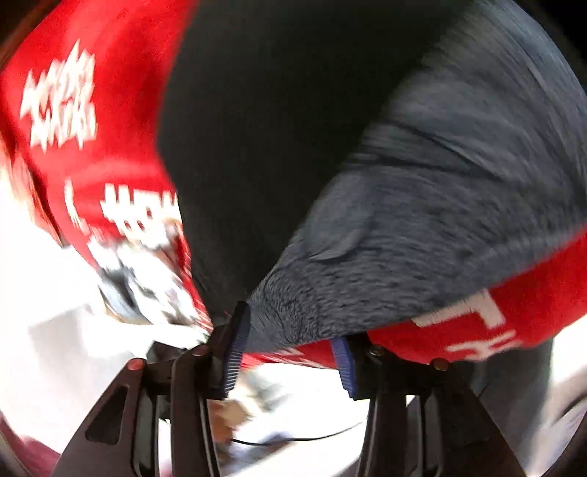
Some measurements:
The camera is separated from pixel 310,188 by 9.0 cm.
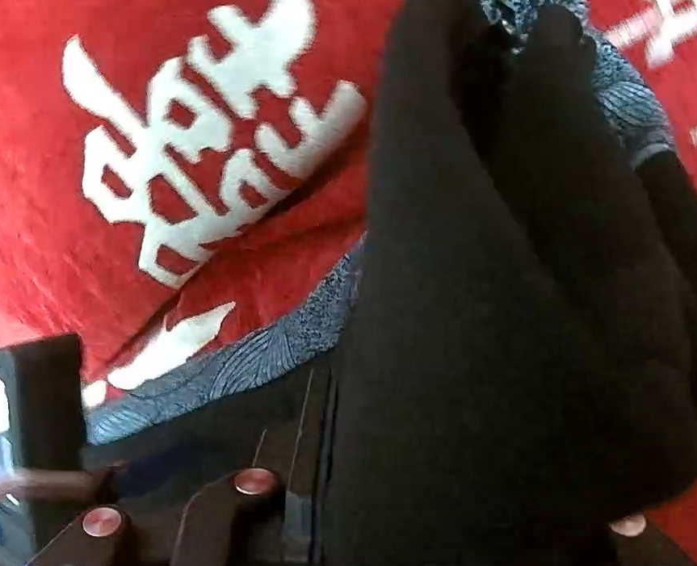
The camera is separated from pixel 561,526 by 6.9 cm.
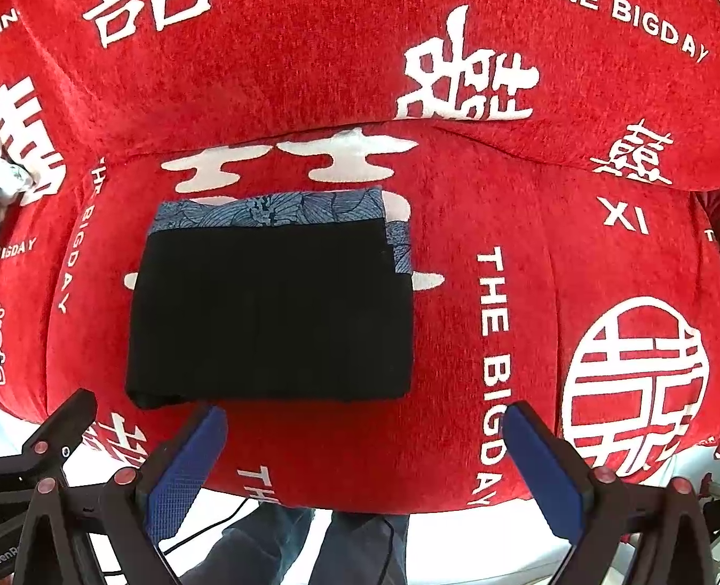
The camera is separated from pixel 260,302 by 28.6 cm.
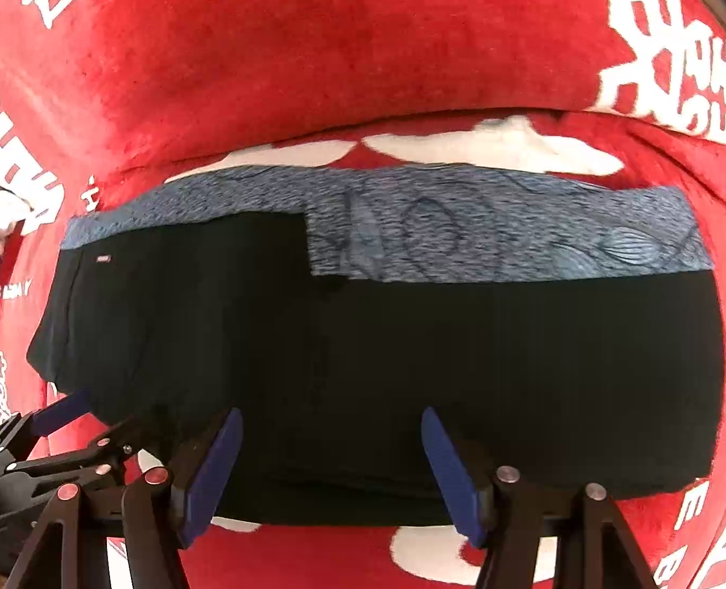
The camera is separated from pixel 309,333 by 16.5 cm.
